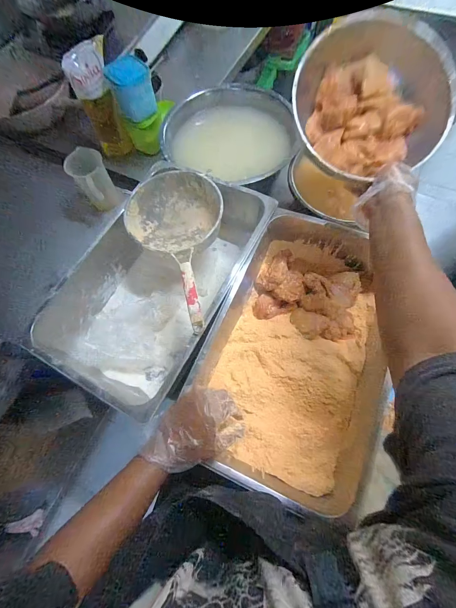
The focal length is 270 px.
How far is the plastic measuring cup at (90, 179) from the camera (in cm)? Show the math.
Edge pixels: (73, 151), (118, 205)
Physical span ≈ 19.3 cm
Span in the image = √((118 − 73)² + (205 − 151)²) = 70 px
Depth = focal length × physical span / span in the image = 270 × 19.3 / 70 = 74.4 cm
